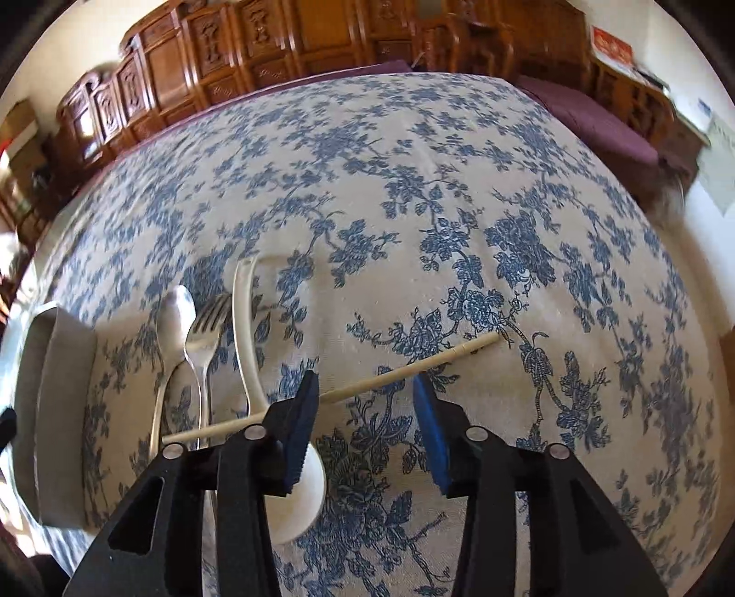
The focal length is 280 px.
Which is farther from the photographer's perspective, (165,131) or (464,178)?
(165,131)

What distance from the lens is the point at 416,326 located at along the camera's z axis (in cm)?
15.2

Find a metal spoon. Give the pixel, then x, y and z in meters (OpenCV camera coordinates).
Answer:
(171,322), at (-0.133, 0.009, 0.161)

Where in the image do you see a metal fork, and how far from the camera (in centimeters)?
[202, 340], 14.4 centimeters

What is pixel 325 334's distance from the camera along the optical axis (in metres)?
0.15

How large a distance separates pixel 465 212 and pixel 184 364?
0.726 feet

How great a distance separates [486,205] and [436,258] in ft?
0.23

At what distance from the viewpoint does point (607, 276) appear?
150 mm

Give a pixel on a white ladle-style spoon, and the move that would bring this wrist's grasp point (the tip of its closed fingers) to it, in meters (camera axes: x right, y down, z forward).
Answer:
(243, 331), offset (-0.070, -0.024, 0.020)

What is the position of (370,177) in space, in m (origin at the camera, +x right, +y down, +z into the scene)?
(0.004, -0.111, 0.219)

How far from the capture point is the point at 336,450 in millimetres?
125

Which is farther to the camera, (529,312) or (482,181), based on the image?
(482,181)

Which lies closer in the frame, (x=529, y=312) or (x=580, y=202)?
(x=529, y=312)

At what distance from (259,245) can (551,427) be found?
0.727 feet

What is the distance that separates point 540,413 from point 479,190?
0.558ft

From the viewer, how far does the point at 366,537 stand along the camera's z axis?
10.2cm

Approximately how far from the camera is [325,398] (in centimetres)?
13.8

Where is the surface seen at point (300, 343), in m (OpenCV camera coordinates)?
(-0.037, 0.019, 0.154)

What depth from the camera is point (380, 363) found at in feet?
0.47

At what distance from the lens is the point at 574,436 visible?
0.357 feet
